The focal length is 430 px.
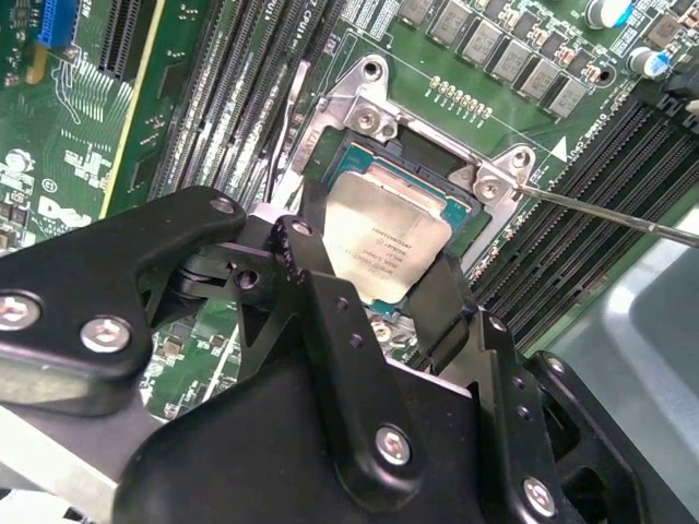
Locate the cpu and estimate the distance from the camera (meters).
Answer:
(384, 236), 0.150 meters

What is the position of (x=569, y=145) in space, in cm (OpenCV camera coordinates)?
(7.3, -3.7, 14.1)

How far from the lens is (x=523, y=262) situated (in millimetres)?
162

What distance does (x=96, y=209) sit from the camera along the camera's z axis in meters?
0.159

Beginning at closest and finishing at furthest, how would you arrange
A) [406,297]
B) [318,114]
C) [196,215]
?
[196,215] < [318,114] < [406,297]

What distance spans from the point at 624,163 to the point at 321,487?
0.138 meters

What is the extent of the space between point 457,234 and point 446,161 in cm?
2.7

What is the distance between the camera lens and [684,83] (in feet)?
0.378

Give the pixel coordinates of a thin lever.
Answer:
(612, 216)

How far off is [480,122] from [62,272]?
0.121 meters

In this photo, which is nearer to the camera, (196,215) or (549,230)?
(196,215)

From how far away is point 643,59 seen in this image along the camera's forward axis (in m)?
0.123

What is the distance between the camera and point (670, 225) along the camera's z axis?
0.507 ft

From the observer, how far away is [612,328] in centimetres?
16.2

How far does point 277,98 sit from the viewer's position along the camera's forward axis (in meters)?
0.136

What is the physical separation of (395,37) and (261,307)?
87 mm

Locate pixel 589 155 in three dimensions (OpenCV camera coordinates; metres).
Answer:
(0.080, -0.034, 0.143)

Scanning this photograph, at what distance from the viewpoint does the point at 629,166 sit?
0.461 ft

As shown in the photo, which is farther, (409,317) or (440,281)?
(409,317)
